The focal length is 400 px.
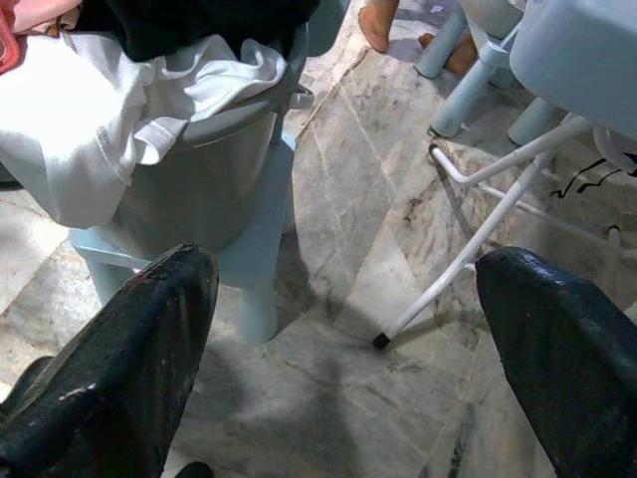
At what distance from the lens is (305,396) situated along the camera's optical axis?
0.76 meters

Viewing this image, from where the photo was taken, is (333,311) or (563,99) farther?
(333,311)

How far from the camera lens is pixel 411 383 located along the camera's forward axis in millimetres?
803

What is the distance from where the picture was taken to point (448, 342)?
85.0 cm

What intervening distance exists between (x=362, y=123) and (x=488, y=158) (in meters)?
0.35

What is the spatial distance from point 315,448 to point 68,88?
0.69 meters

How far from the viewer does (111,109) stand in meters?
0.24

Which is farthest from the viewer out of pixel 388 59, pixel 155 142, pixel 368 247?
pixel 388 59

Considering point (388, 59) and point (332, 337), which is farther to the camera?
point (388, 59)

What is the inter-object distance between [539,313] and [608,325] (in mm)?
12

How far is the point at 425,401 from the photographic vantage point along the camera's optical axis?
79.4 cm

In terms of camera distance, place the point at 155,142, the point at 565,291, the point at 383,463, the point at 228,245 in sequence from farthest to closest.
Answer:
the point at 383,463
the point at 228,245
the point at 155,142
the point at 565,291

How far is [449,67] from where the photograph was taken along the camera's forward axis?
1.15m

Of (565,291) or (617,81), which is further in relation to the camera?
(617,81)

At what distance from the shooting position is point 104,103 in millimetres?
245

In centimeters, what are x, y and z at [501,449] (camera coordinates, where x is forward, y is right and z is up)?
(77.7, 35.4, -41.6)

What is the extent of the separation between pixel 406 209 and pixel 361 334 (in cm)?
32.0

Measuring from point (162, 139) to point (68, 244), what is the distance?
2.188 ft

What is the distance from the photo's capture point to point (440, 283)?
2.563 feet

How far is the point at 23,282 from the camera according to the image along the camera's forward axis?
2.441 feet

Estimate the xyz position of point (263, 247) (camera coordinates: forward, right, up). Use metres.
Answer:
(0.571, -0.080, -0.016)

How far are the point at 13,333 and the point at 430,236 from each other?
85.2cm

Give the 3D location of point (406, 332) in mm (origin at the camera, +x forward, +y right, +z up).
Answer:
(842, 183, -202)
